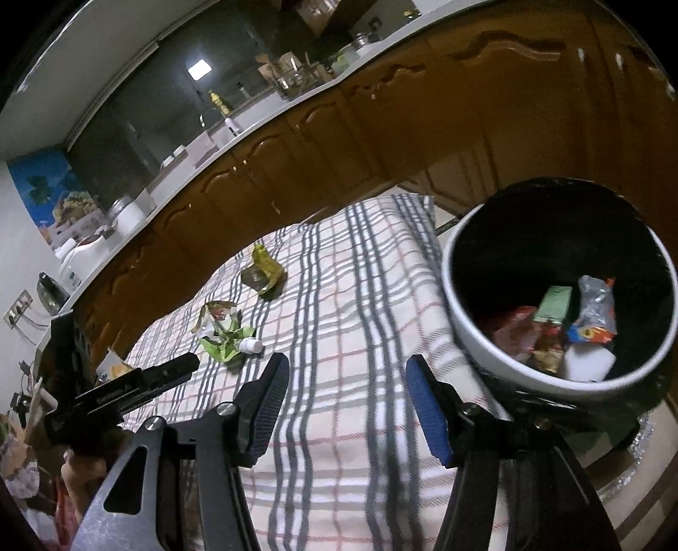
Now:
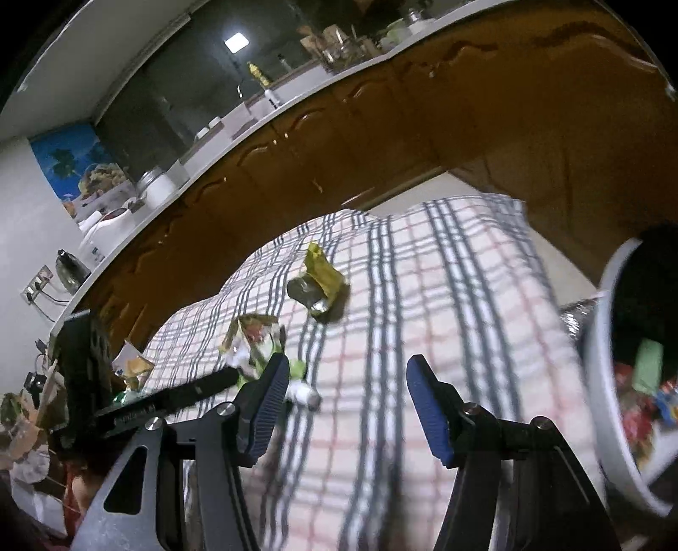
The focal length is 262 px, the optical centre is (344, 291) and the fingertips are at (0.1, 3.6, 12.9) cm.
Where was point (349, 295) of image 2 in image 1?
[287, 279]
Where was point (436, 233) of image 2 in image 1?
[350, 227]
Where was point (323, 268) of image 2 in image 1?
[266, 260]
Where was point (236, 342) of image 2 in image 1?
[204, 322]
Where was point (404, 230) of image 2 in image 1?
[328, 228]
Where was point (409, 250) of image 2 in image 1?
[330, 242]
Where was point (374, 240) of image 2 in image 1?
[307, 239]
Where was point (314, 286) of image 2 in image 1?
[261, 275]
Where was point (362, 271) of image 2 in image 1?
[296, 261]
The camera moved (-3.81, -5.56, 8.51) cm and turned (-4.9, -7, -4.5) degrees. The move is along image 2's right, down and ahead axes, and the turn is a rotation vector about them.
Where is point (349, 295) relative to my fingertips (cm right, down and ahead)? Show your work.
Match in image 1: (287, 279)
Lens distortion: small
Without the rotation = (287, 279) rotated by (4.9, 7, 4.5) degrees = (321, 254)
Disparity in y = 254 - 295 = -41 px
Pixels from centre = 254 - 291 = -37 px
Depth = (focal length × move down - pixels from centre × move ahead) / disparity = (262 × (-5.56) - (-37) × 8.51) / (-41) = (-1456.72 - (-314.87)) / (-41) = -1141.85 / (-41) = 27.8 cm
Right of the camera = (x - centre x) × depth / focal length = (349 - 344) × 27.8 / 262 = 0.5 cm
Down from the camera = (y - centre y) × depth / focal length = (295 - 291) × 27.8 / 262 = 0.4 cm
From the fingertips = (right, down, depth) - fingertips = (0.5, 0.4, 27.8) - (0.1, 3.6, 12.9) = (0.4, -3.2, 14.9) cm
Between the fingers? no
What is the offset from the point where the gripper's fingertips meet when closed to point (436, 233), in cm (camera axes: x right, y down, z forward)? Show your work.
Match in image 1: (350, 227)
Lens distortion: too large to triangulate
Depth by eye ≈ 26.1 cm
Right of the camera ≈ 9.8 cm
Down from the camera ≈ -6.2 cm
From the fingertips = (right, down, depth) - fingertips = (9.8, -6.2, 26.1) - (0.1, 3.6, 12.9) = (9.7, -9.8, 13.2) cm
Between the fingers? no
